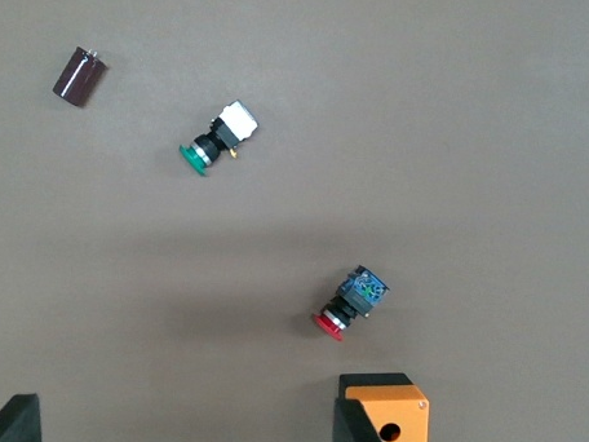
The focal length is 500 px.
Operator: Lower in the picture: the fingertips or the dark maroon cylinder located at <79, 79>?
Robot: the fingertips
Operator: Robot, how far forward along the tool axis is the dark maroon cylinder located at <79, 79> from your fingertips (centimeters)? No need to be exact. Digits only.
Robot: 35
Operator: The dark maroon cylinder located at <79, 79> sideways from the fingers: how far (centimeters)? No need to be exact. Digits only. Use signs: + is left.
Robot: 13
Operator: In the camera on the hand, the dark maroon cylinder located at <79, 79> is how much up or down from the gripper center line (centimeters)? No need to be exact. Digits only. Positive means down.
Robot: -17
